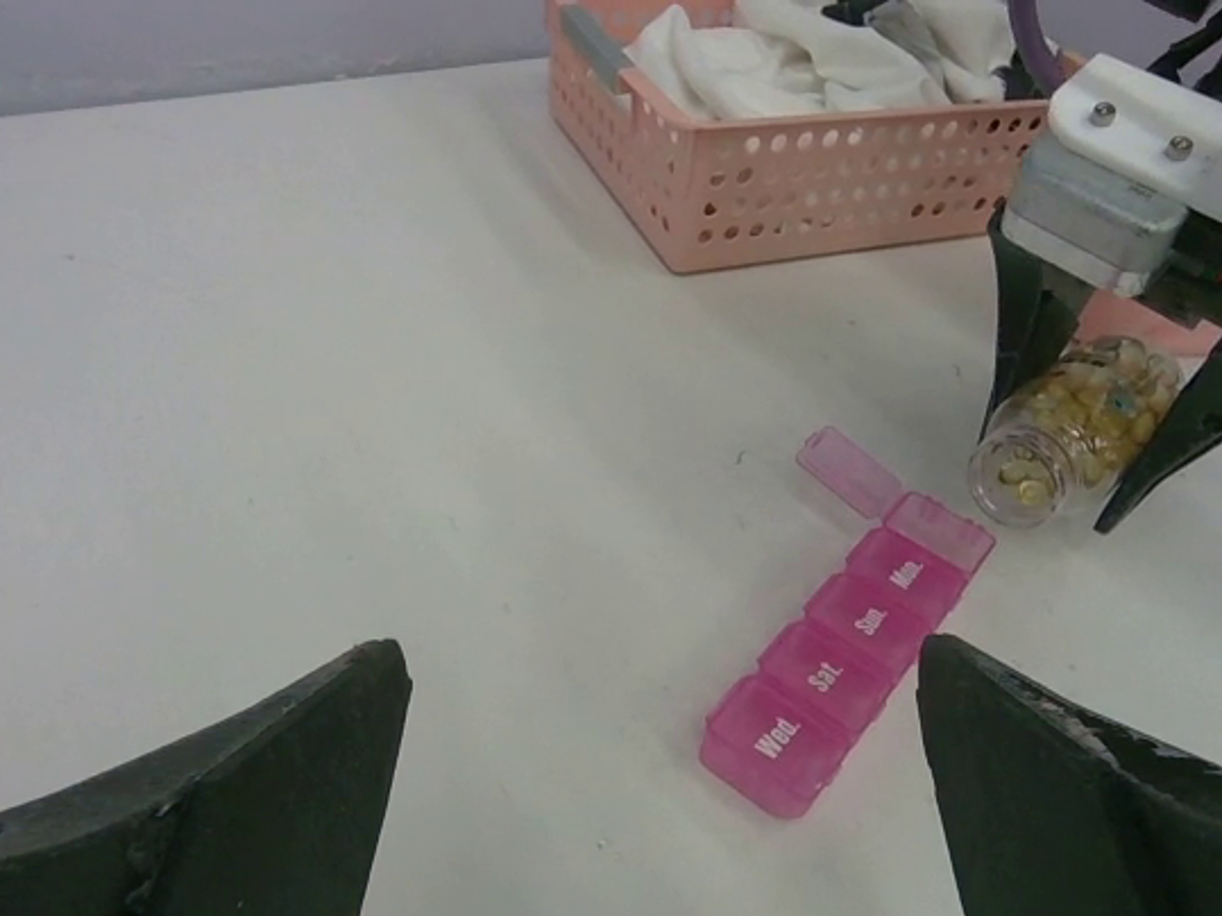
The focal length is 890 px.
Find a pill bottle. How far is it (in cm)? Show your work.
Location: (1059, 440)
Edge pixels: (1000, 522), (1136, 340)
Size in the image = √((1136 − 1000)² + (522 − 340)²) = 227 px
True size ≈ 8.6 cm
Depth = focal length × true size ÷ size in the image = 890 × 8.6 ÷ 227 = 33.7 cm
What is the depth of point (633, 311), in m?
0.43
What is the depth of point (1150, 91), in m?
0.21
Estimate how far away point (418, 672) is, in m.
0.28
